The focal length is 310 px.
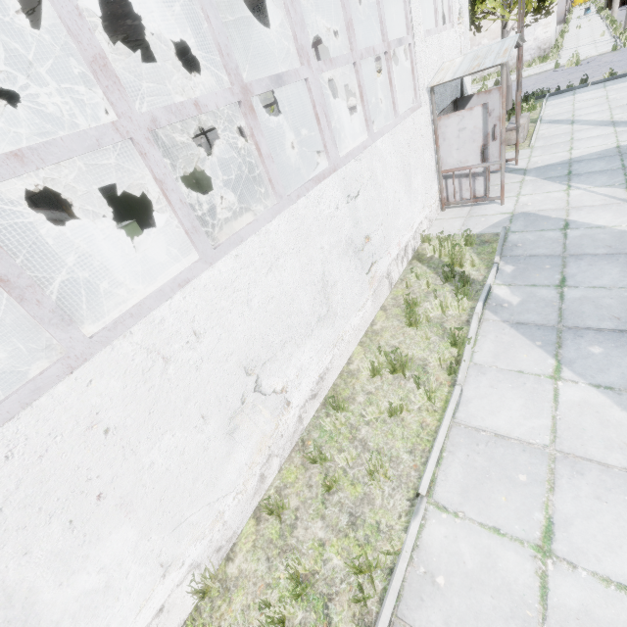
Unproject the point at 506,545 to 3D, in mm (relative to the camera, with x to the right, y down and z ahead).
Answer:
(1733, 2076, 2809)

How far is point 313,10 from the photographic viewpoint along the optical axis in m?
11.1

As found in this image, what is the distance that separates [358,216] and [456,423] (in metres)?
3.41

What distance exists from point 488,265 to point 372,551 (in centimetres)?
528

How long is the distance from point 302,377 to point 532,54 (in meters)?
34.1

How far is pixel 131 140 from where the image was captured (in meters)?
2.45

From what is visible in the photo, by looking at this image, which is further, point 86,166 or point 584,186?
point 86,166

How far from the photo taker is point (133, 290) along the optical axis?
869 cm

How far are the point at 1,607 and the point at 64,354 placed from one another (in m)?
1.62

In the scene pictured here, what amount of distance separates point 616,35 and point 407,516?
36417 millimetres

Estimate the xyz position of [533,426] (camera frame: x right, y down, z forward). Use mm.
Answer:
(2461, 1266, 3508)

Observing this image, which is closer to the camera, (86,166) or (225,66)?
(225,66)

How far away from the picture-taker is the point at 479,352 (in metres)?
4.57

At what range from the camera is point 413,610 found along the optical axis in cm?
267

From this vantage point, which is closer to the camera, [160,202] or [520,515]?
[520,515]

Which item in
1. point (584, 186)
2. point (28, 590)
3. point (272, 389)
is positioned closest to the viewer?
point (28, 590)

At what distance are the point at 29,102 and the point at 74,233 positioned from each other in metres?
9.91

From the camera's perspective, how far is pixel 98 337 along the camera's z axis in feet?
7.68

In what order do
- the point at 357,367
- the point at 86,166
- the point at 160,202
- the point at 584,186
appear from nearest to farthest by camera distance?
the point at 357,367 → the point at 584,186 → the point at 160,202 → the point at 86,166

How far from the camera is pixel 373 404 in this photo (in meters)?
4.45

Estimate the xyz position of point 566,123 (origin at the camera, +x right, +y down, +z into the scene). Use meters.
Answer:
(9.04, -6.76, 11.19)

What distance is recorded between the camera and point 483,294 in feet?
17.4

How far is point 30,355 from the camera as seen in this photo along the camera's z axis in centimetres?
705
